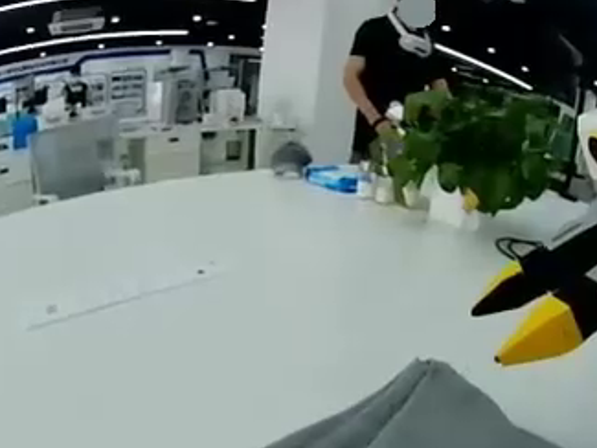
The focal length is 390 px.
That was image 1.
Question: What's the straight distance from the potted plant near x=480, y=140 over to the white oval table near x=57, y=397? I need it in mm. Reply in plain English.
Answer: Roughly 724 mm.

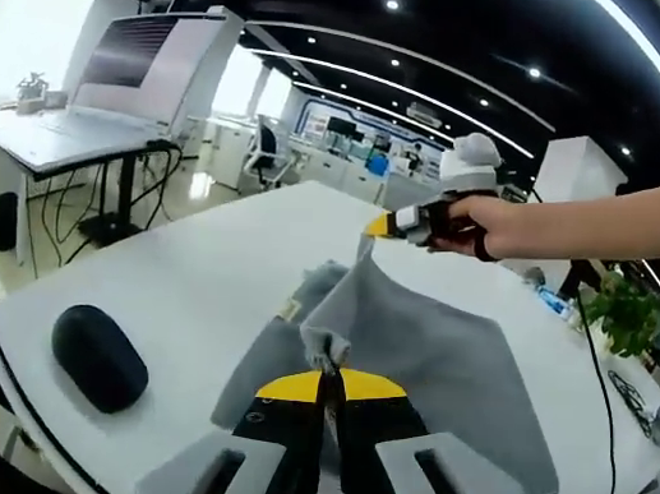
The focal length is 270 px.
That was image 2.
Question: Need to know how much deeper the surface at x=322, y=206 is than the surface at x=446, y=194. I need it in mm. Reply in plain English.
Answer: Close to 522 mm.

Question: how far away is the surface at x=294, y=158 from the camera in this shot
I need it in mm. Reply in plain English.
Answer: The surface at x=294, y=158 sits about 2976 mm away.

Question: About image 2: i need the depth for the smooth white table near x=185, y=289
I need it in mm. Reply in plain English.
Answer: Roughly 265 mm from the viewpoint.

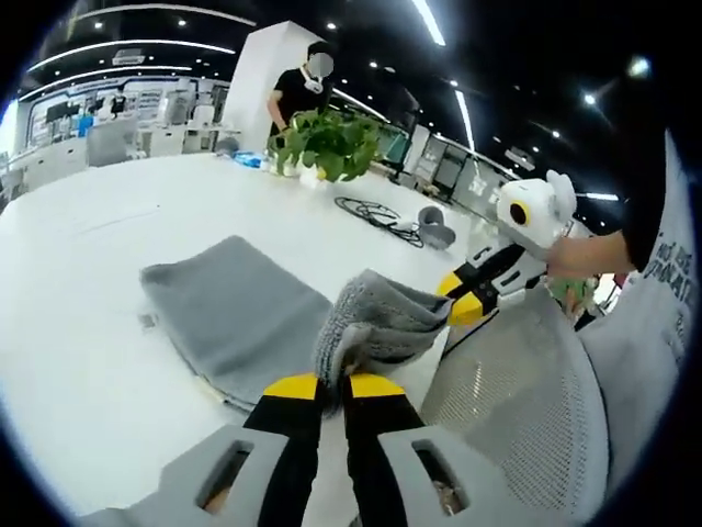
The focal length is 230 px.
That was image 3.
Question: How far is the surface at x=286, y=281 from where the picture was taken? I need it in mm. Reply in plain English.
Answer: It's roughly 305 mm from the lens.

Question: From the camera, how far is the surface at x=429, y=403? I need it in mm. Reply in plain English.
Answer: The camera is 226 mm from the surface at x=429, y=403.

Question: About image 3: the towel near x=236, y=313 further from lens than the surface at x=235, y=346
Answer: Yep

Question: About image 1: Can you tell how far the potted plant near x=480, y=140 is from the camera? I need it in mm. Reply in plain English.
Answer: Approximately 652 mm.

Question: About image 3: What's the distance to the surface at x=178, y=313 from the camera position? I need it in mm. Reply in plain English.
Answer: 208 mm.

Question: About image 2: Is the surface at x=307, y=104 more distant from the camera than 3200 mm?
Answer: Yep

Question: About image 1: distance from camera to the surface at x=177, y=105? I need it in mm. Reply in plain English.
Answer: It's roughly 3328 mm from the lens.

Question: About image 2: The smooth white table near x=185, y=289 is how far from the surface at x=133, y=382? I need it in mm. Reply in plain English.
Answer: I get 147 mm.

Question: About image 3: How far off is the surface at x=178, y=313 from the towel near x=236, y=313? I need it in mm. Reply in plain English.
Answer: Best guess: 70 mm.

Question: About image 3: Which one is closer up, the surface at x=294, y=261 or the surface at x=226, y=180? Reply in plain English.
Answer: Should be the surface at x=294, y=261.

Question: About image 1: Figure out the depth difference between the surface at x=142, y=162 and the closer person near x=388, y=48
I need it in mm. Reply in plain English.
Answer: 982 mm.

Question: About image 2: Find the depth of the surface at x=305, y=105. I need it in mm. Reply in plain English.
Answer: 5579 mm from the camera.

